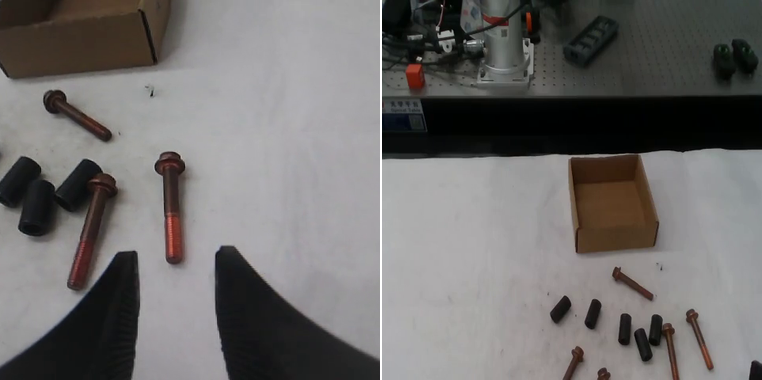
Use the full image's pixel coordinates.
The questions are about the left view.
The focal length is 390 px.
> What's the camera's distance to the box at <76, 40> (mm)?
Approximately 333 millimetres.
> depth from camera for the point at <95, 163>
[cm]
Close to 28.7 centimetres.
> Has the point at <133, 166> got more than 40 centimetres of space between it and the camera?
no
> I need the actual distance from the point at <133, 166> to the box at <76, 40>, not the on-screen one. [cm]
They're about 13.9 centimetres apart.
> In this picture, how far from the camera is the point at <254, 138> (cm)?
Estimated at 27.8 centimetres.
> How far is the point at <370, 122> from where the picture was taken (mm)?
I'd estimate 271 millimetres.
